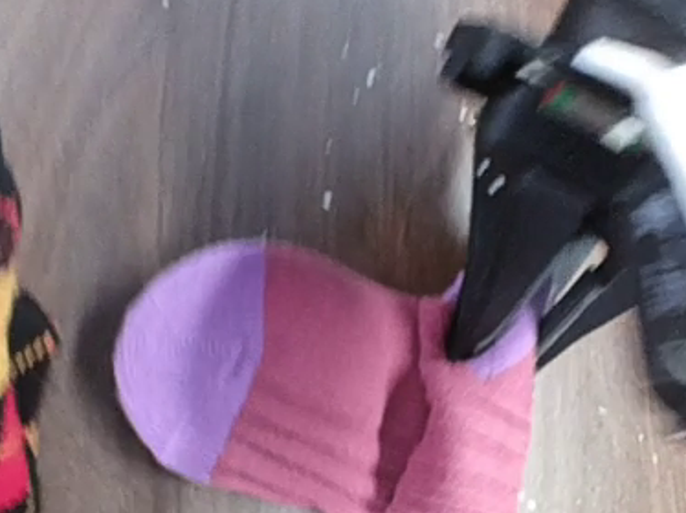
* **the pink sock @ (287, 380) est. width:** 7.5 centimetres
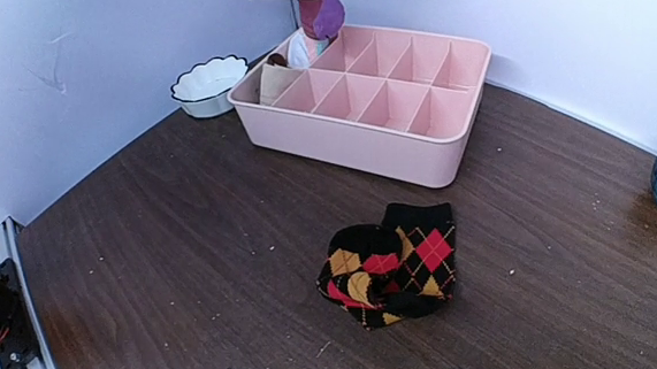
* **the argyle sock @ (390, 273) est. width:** 12.9 centimetres
